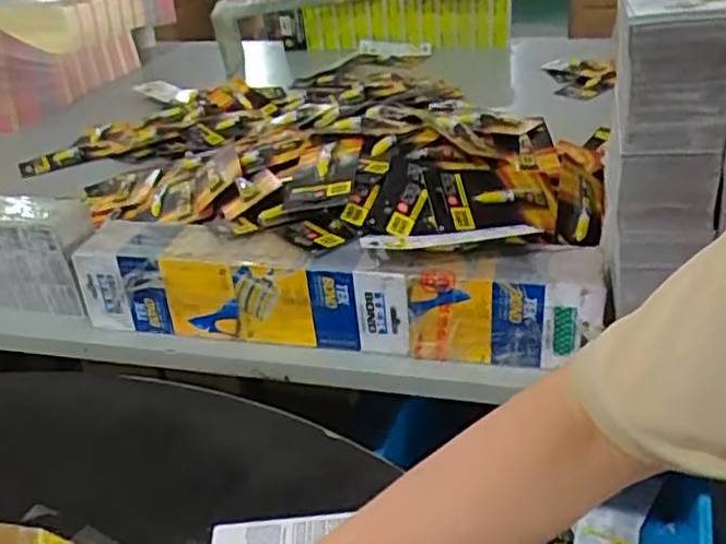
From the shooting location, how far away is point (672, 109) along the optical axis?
50.6cm

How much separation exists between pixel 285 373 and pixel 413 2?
179.2 centimetres

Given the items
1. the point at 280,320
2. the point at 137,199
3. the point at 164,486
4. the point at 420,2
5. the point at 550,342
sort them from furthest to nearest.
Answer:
the point at 420,2 > the point at 137,199 > the point at 280,320 > the point at 550,342 > the point at 164,486

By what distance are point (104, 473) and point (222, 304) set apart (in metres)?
0.197

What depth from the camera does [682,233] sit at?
1.796ft

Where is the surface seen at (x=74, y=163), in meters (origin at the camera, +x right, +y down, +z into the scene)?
(-0.512, -0.194, 1.282)

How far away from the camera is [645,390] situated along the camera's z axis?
1.007 feet

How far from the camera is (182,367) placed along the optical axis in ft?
2.371

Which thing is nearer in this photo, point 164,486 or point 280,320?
point 164,486

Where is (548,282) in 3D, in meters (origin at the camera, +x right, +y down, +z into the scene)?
(0.161, 0.009, 0.614)

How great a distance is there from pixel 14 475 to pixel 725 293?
0.547m

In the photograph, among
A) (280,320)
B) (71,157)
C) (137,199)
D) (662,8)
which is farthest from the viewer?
(71,157)

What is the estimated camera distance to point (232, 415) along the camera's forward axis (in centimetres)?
62.6

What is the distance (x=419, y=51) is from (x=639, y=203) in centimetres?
174.1

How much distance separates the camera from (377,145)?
0.832 metres

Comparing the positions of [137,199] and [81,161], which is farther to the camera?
[81,161]

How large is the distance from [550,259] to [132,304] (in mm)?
421

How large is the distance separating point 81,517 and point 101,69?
4.607 feet

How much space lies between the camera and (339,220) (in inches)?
28.55

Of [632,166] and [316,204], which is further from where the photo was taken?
[316,204]

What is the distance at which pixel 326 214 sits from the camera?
72.8 cm

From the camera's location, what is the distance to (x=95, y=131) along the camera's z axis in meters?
1.379

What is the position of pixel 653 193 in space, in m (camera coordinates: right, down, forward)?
(0.223, -0.060, 0.539)
